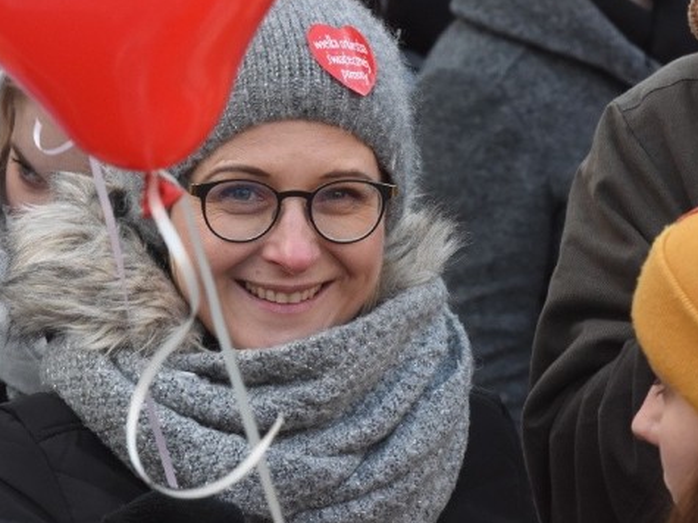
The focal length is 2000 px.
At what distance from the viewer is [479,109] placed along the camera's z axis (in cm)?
367

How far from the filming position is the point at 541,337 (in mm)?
2500

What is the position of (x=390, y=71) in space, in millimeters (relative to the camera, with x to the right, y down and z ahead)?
(55, -254, 2662)

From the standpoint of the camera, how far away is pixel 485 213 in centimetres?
358

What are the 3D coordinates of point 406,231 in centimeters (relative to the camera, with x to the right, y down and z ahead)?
(8, -4, 270)

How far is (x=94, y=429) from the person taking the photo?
2.38 metres

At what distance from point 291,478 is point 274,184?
0.37 meters

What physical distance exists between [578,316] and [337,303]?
318 mm

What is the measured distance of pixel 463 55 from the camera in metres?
3.73

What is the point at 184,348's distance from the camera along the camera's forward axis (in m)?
2.47

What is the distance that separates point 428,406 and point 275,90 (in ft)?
1.49

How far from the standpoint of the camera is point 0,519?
2.29 meters

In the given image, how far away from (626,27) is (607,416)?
64.5 inches

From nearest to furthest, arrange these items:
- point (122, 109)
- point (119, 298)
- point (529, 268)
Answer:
point (122, 109)
point (119, 298)
point (529, 268)

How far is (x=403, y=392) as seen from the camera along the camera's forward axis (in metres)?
2.56

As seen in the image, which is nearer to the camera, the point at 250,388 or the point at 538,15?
the point at 250,388

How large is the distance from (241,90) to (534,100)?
4.17 ft

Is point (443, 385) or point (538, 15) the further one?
point (538, 15)

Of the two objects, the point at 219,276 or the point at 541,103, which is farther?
the point at 541,103

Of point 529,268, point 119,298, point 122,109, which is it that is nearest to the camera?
point 122,109

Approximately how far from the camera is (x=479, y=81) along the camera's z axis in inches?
145

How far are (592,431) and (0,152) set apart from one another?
1002 millimetres

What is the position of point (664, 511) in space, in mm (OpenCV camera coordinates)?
(366, 290, 2333)
